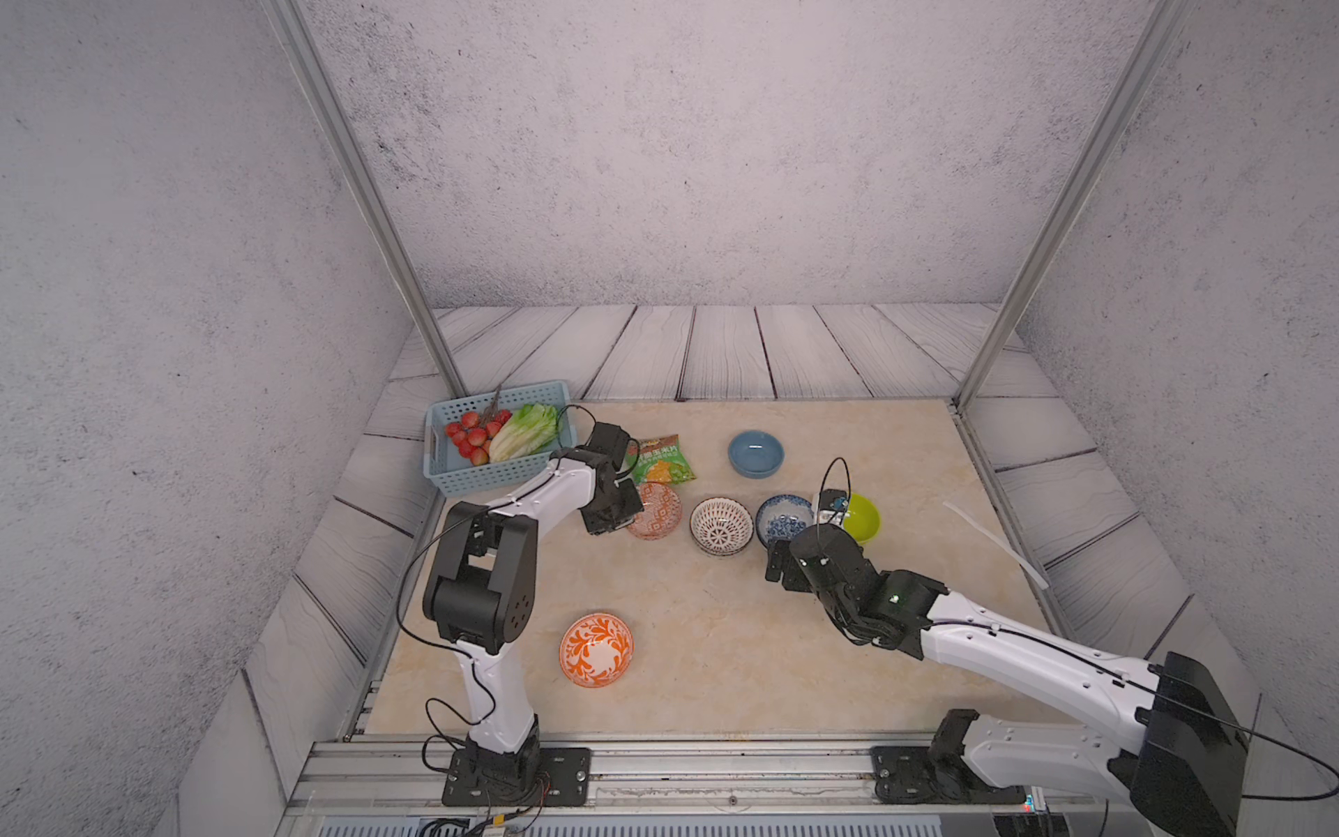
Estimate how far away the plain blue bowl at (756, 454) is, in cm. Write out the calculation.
Real size ~ 11.0 cm
Endpoints: (729, 454), (782, 454)
Size in the image = 782 - 729 = 53 px
Focal length ~ 530 px
Depth = focal length * real size / size in the image = 530 * 11.0 / 53 = 110.0 cm
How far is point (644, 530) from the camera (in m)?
0.997
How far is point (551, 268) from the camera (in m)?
1.019
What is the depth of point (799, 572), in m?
0.628
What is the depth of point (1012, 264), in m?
1.009
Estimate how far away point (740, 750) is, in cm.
78.0
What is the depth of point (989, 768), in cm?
60.0
